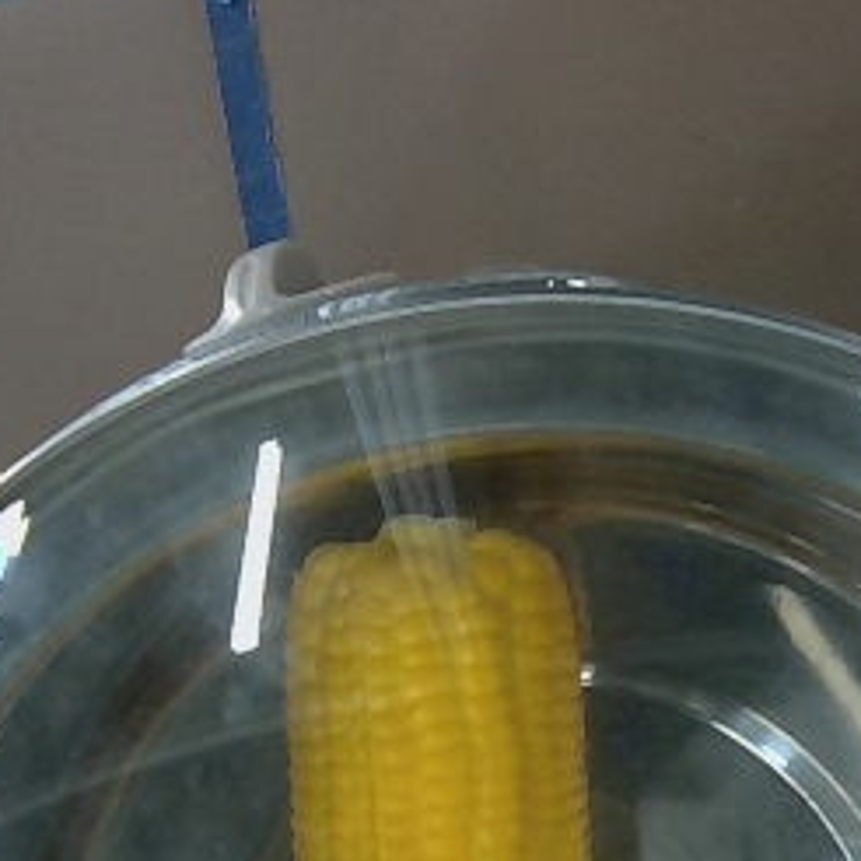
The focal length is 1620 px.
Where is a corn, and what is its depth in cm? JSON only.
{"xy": [428, 631], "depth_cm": 25.6}
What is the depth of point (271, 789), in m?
0.293
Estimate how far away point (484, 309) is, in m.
0.213
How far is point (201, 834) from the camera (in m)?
0.290
